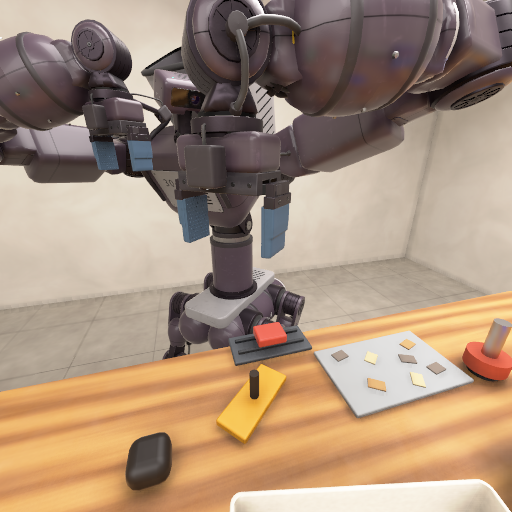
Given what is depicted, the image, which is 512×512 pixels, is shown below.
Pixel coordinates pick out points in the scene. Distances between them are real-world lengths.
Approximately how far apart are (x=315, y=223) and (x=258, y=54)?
7.572 ft

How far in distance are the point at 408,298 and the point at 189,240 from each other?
225.6 cm

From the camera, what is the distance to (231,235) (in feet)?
2.902

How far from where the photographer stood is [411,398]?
0.376m

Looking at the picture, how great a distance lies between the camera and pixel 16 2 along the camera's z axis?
1.410 metres

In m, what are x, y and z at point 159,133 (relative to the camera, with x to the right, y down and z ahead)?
(-0.286, -0.363, 0.749)

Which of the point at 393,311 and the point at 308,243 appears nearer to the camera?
the point at 393,311

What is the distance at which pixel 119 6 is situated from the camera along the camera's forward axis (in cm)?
152.8

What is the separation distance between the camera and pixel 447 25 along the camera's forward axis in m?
0.246

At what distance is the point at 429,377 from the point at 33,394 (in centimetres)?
62.9

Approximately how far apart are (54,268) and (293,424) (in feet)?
7.455

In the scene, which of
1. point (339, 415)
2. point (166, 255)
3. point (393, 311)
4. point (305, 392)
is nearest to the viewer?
point (339, 415)

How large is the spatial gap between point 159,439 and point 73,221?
2057 mm

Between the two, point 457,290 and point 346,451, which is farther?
point 457,290

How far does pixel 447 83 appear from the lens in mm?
322

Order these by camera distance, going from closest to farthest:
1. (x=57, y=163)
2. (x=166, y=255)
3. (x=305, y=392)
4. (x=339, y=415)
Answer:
(x=339, y=415) → (x=305, y=392) → (x=57, y=163) → (x=166, y=255)

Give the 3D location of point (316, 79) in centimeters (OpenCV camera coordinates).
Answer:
(5.4, -15.7, 22.5)

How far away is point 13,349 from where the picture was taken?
1551 mm

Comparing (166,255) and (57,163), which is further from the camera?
(166,255)

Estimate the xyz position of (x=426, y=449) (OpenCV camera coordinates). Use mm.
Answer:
(215, 244, 318)

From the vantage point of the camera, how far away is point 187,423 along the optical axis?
35.0 cm

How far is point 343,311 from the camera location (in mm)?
1912

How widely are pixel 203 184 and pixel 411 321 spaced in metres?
0.557
